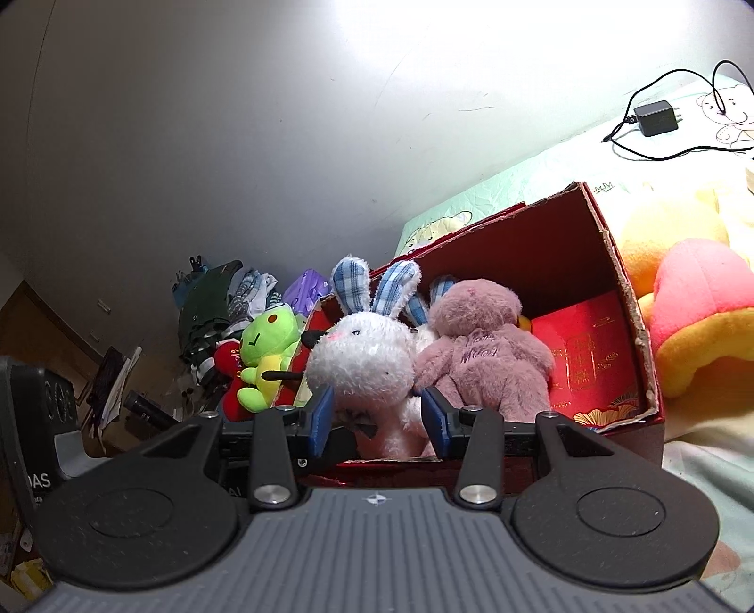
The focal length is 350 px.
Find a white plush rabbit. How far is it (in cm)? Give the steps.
Location: (365, 356)
Opposite edges: (308, 359), (415, 356)
Size in pixels = sqrt((415 - 308)^2 + (359 - 356)^2) = 107 px
True size ≈ 7.1 cm
Distance = focal length * true size / size in pixels = 350 * 7.1 / 107 = 23.2 cm
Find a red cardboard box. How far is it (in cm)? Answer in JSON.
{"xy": [551, 250], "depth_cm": 25.9}
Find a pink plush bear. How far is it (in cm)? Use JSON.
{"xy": [483, 360], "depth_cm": 21.7}
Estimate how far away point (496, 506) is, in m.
0.054
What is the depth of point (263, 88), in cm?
56.1
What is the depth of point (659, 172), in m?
0.315
